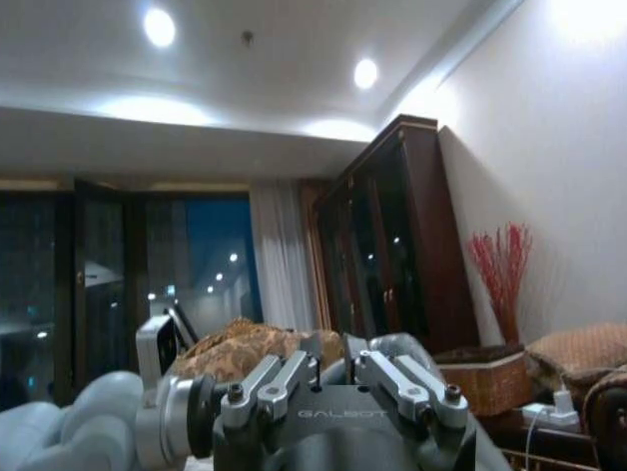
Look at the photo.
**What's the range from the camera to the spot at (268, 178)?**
148 in

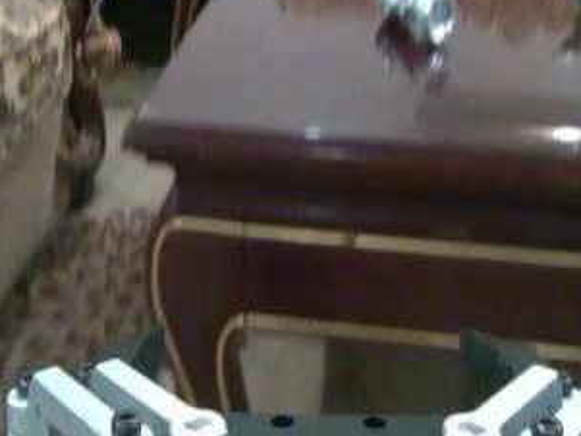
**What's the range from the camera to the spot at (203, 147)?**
26 in

